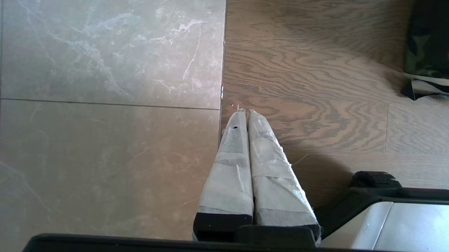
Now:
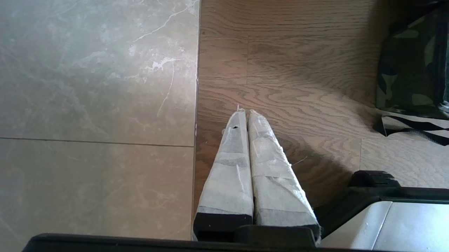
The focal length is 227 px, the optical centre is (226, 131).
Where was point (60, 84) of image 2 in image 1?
[86, 46]
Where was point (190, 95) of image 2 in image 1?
[216, 58]
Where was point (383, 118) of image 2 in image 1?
[413, 81]
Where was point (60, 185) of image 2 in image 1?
[84, 148]
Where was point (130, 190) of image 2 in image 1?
[154, 153]
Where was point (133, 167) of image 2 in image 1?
[158, 129]
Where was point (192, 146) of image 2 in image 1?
[218, 109]
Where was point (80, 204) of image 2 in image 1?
[104, 167]
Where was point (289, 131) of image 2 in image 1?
[315, 95]
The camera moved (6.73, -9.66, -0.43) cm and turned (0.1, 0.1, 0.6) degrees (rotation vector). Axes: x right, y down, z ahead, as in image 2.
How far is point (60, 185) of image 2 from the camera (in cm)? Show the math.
Same point in image 1: (84, 148)
Lens distortion: small
With the camera's turn undone = (84, 148) rotated by (-0.1, -0.1, -0.6) degrees = (84, 150)
Disparity in y = 150 - 185 = -35 px
Pixels from centre = 150 - 131 = 19 px
Depth = (focal length × move down - pixels from centre × move ahead) / disparity = (227 × (-9.66) - 19 × (-0.43)) / (-35) = (-2192.82 - (-8.17)) / (-35) = -2184.65 / (-35) = 62.4 cm
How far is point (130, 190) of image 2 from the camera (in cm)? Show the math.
Same point in image 1: (154, 153)
Lens distortion: small
With the camera's turn undone = (154, 153) rotated by (-0.1, -0.1, -0.6) degrees = (154, 154)
Disparity in y = 154 - 190 = -36 px
Pixels from centre = 154 - 131 = 23 px
Depth = (focal length × move down - pixels from centre × move ahead) / disparity = (227 × (-9.66) - 23 × (-0.43)) / (-36) = (-2192.82 - (-9.89)) / (-36) = -2182.93 / (-36) = 60.6 cm
